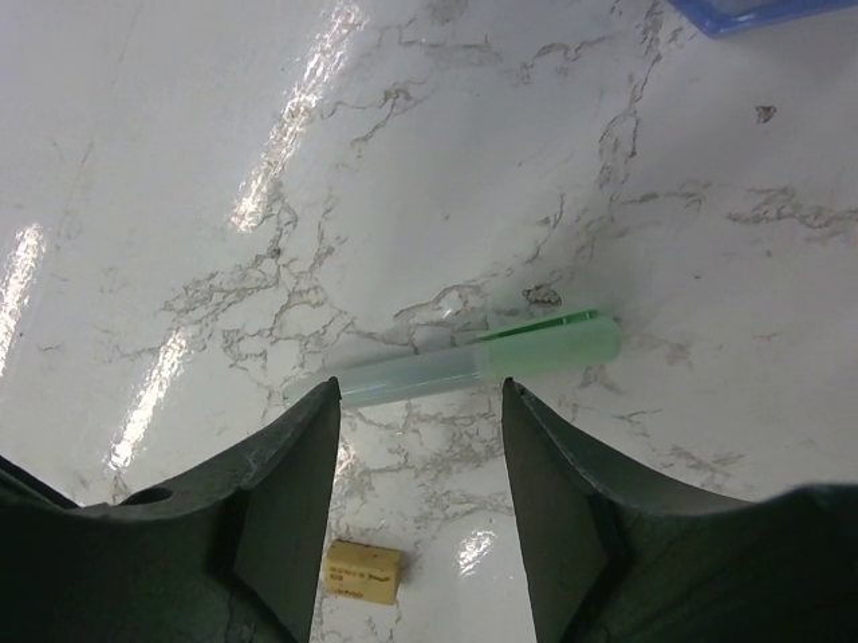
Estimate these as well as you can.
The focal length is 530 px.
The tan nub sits 121 mm from the gripper's fingertips.
